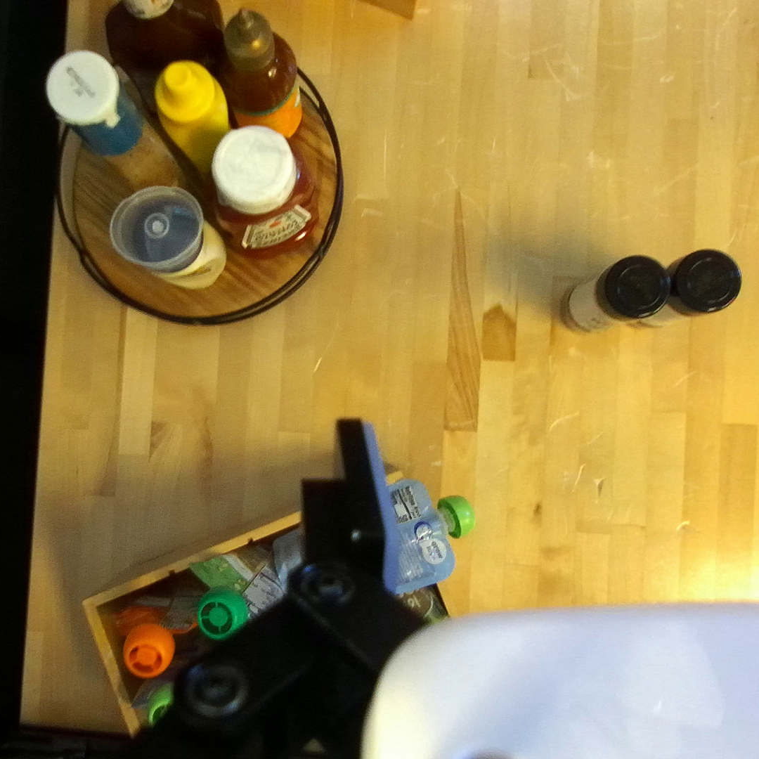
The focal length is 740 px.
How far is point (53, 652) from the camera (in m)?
0.654
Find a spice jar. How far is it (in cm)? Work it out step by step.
Pixel: (621, 296)
Opposite edges: (606, 269), (623, 321)
Span in the image = sqrt((623 - 606)^2 + (321 - 269)^2) = 55 px
True span: about 3.9 cm
Distance from the camera = focal length * true span / span in the image = 740 * 3.9 / 55 = 52.5 cm
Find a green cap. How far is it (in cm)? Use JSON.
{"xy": [223, 610], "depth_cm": 48.5}
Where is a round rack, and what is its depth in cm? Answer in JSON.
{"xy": [260, 280], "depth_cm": 62.3}
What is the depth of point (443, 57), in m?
0.638
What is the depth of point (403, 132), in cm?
63.9
